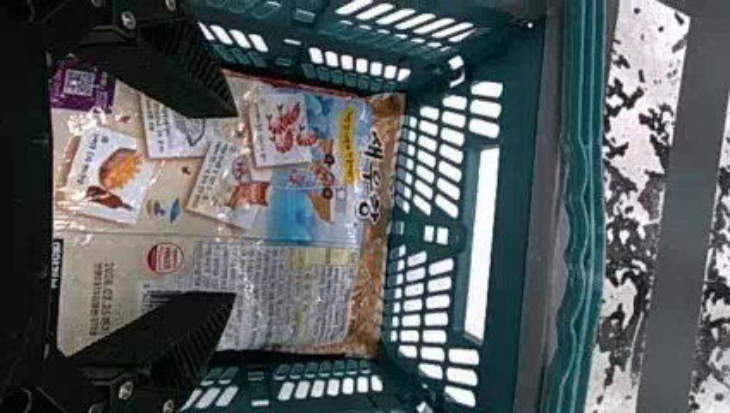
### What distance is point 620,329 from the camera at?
144.3 cm

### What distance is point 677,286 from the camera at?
155.4 cm

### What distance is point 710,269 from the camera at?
162.5 cm

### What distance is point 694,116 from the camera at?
156.2 cm

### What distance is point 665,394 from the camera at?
154.3 cm

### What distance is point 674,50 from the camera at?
150.7 cm

